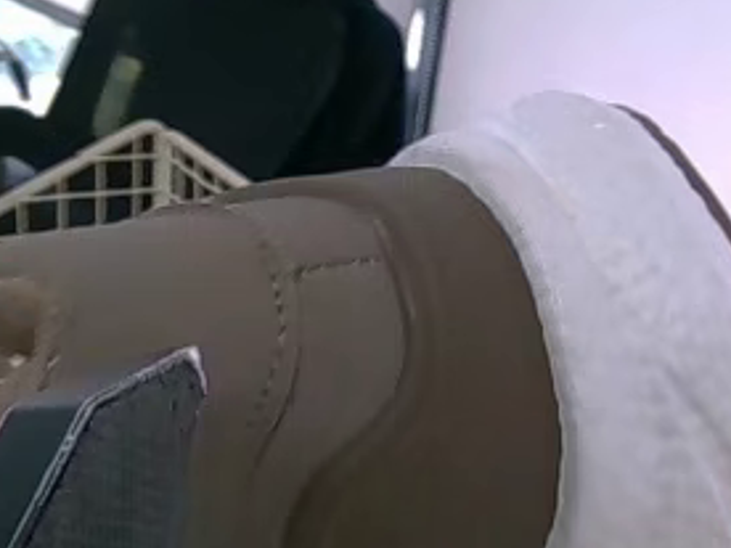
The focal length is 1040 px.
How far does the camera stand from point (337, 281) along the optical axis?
15.1 centimetres

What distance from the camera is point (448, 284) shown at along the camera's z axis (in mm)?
157

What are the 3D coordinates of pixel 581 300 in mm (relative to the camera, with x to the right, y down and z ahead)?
(34, 4, 161)

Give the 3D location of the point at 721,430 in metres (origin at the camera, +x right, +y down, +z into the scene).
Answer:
(0.060, 0.026, 0.166)

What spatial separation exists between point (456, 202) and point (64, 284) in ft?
0.207

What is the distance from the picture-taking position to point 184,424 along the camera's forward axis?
4.14 inches

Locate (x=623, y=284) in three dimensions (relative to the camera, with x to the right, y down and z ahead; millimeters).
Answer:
(42, 2, 164)

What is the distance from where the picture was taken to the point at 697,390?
16.4 centimetres

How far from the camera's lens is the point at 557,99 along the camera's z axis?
0.185 m

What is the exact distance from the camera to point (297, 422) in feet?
0.467

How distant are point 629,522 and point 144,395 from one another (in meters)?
0.095

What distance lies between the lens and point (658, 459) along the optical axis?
16.2cm

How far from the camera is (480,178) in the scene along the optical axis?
0.557ft

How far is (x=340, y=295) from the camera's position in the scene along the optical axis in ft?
0.492
